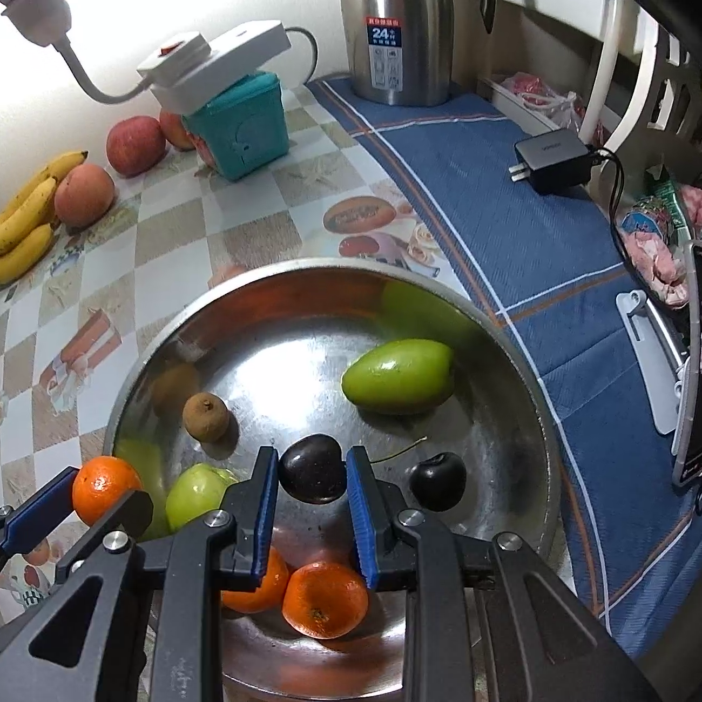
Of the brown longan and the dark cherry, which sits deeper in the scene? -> The brown longan
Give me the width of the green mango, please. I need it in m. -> Around 0.036 metres
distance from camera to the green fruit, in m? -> Around 0.140 metres
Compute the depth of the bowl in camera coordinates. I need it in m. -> Around 0.139 metres
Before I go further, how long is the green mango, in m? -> Around 0.054 metres
